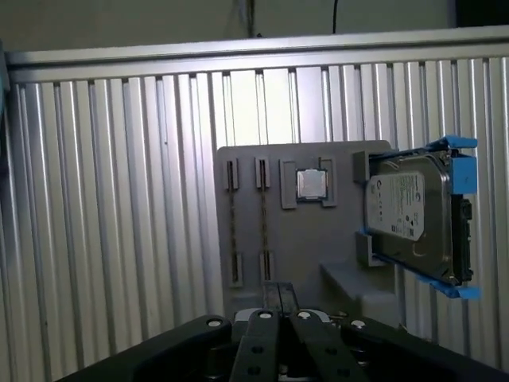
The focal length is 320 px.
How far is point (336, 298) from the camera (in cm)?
37.3
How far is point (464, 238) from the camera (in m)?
0.226
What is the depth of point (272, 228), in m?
0.368
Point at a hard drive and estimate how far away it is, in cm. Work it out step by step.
Position in the image: (417, 210)
Opposite edges: (417, 271), (422, 149)
Size in the image = sqrt((422 - 417)**2 + (271 - 149)**2) = 122 px
Actual size ~ 10.3 cm
Distance = focal length * actual size / size in the image = 320 * 10.3 / 122 = 27.0 cm
